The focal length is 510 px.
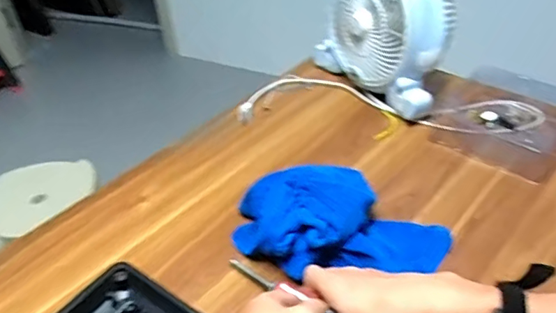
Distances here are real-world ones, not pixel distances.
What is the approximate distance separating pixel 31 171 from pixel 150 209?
66.4cm

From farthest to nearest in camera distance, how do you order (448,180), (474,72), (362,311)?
(474,72), (448,180), (362,311)

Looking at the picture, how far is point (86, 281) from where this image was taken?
24.12 inches

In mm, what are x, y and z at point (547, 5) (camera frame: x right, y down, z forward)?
(391, -218, 752)

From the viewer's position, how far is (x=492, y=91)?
0.870m

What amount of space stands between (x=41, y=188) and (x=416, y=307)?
1003 millimetres

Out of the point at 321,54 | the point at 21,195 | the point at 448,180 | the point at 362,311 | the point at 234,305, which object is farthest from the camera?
the point at 21,195

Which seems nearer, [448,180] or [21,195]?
[448,180]

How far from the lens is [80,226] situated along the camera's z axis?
0.671 m

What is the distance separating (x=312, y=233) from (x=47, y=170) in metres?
0.897

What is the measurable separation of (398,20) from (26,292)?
62.6 cm

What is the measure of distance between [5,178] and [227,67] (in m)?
1.615

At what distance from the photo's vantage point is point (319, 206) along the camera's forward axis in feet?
1.839

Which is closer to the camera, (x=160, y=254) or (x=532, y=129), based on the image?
(x=160, y=254)

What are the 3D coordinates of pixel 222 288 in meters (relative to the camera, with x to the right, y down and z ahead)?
(-0.062, 0.150, 0.579)

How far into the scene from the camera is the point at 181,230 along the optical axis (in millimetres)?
671

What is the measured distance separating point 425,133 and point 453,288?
38.0 cm

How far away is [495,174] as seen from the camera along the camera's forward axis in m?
0.699

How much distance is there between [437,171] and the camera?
0.730m

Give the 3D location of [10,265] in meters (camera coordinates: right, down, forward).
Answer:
(-0.334, 0.136, 0.634)

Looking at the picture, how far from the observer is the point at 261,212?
23.96 inches

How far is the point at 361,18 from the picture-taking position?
0.805 meters

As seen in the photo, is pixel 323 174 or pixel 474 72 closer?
pixel 323 174
